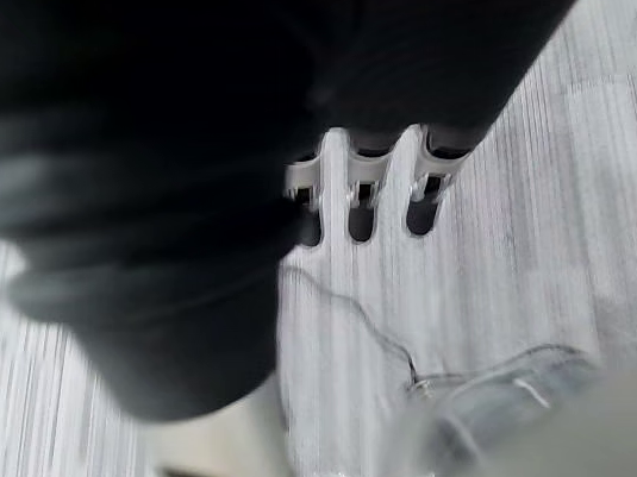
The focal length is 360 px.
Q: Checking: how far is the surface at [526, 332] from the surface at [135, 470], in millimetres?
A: 813 mm
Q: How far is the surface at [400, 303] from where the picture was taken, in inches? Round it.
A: 22 in
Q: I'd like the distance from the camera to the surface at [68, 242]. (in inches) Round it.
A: 2 in
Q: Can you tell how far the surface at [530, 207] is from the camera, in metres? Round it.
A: 0.52 m
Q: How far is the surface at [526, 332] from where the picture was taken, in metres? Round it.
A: 0.48 m
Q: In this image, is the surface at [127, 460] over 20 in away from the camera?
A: yes
